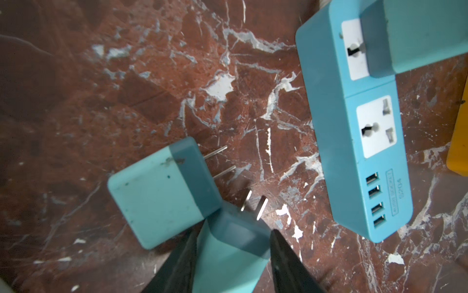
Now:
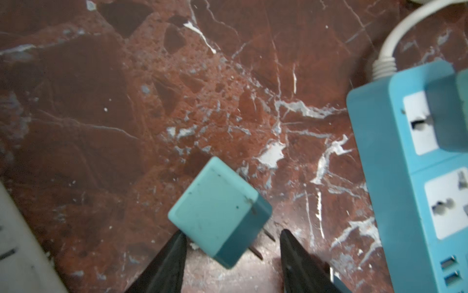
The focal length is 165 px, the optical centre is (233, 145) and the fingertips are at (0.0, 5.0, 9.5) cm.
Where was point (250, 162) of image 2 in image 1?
[198, 93]
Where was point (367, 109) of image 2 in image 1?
[312, 40]
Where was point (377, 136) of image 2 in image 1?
[320, 67]
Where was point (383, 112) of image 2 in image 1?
[324, 39]
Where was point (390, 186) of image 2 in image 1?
[330, 117]
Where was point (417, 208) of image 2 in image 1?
[350, 130]
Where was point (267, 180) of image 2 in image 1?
[216, 114]
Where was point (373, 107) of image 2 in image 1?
[317, 36]
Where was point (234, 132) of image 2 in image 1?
[177, 59]
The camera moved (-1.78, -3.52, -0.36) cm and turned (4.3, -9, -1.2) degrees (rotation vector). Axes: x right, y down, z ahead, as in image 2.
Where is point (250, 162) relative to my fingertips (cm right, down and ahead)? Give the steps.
In image 1: (198, 93)
Lens distortion: small
With the camera's turn undone = (198, 93) rotated by (-4.3, 9, 1.2) degrees = (226, 107)
Shift in y = 107 - 162 = -55 px
Pixels from centre = 107 - 145 = -38 px
Depth = (focal length * move down - pixels from centre * move ahead) / shift = (165 * (-3.52) - (-38) * (-0.36)) / (-55) = (-580.8 - 13.68) / (-55) = -594.48 / (-55) = 10.8 cm
Right of the camera = (x - centre x) * depth / focal length = (250 - 233) * 10.8 / 165 = 1.1 cm
Down from the camera = (y - centre y) * depth / focal length = (162 - 145) * 10.8 / 165 = 1.1 cm
Offset = (right, down, depth) - fingertips = (1.1, 1.1, 10.8) - (0.0, 5.0, 9.5) = (1.1, -3.9, 1.3) cm
Is that point where the fingertips would close? no
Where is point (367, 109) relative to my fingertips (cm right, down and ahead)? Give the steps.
In image 1: (312, 40)
Lens distortion: small
With the camera's turn undone = (312, 40) rotated by (-4.3, 9, 1.2) degrees = (344, 50)
Shift in y = 50 - 109 = -59 px
Pixels from centre = 50 - 145 = -95 px
Depth = (focal length * move down - pixels from centre * move ahead) / shift = (165 * (-3.52) - (-95) * (-0.36)) / (-59) = (-580.8 - 34.2) / (-59) = -615 / (-59) = 10.4 cm
Right of the camera ~ 8.5 cm
Down from the camera ~ -2.1 cm
Offset = (right, down, depth) - fingertips = (8.5, -2.1, 10.4) - (0.0, 5.0, 9.5) = (8.5, -7.1, 0.9) cm
Is that point where the fingertips would close? no
